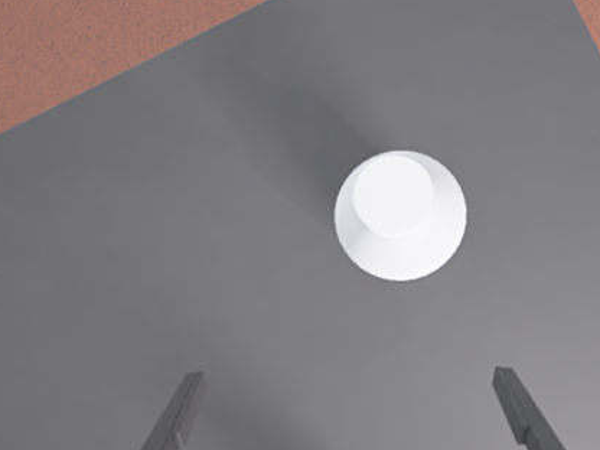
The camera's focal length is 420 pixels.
The distance between the lens and the bottle located at (397, 211) is 16 centimeters.
Going straight from the spot at pixel (524, 338) to the spot at pixel (341, 362) covers 14 centimeters.
When the spot at pixel (341, 362) and the spot at pixel (35, 279) are compared by distance to the camera, the closer is the spot at pixel (341, 362).
The z-distance from the camera to the spot at pixel (476, 264) is 30 centimeters.
The segment joining the spot at pixel (56, 436) and the bottle located at (397, 211) has a length of 38 centimeters.
From the camera's viewpoint, the farther of the spot at pixel (450, 243) and the spot at pixel (524, 338) is the spot at pixel (524, 338).
The camera sees the spot at pixel (284, 51) at a depth of 36 centimeters.
